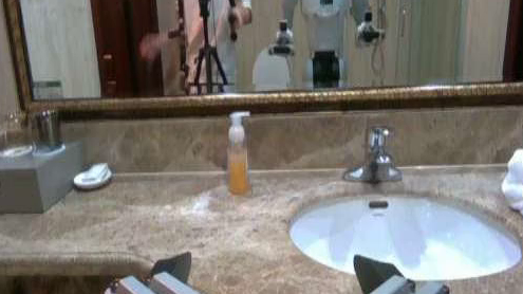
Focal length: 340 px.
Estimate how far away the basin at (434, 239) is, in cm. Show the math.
Physical size ≈ 43.9 cm
Edges: (288, 233), (518, 243)
Size in pixels = √((518 − 288)² + (243 − 233)²) = 230 px
Distance = focal length × physical size / size in pixels = 340 × 43.9 / 230 = 64.9 cm
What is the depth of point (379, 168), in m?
0.84
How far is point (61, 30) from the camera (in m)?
1.24
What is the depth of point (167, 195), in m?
0.86
